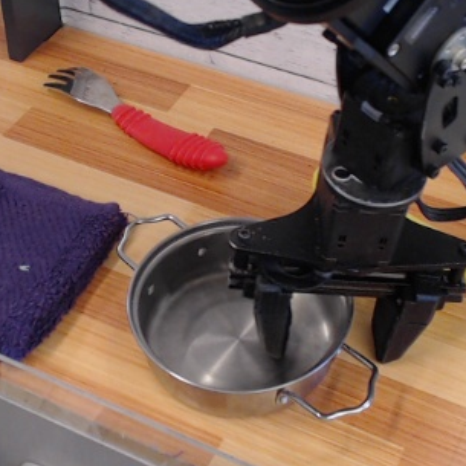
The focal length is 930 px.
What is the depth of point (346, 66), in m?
0.33
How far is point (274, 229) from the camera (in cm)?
38.7
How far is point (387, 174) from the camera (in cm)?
33.2
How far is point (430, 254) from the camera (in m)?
0.38
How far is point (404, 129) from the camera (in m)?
0.32
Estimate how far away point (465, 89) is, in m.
0.31
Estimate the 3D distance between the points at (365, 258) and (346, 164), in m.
0.05
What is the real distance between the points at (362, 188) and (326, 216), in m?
0.03
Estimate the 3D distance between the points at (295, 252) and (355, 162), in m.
0.05
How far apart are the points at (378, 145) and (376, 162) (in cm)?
0.7
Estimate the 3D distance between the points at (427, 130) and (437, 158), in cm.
2.3
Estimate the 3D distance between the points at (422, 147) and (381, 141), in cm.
1.5
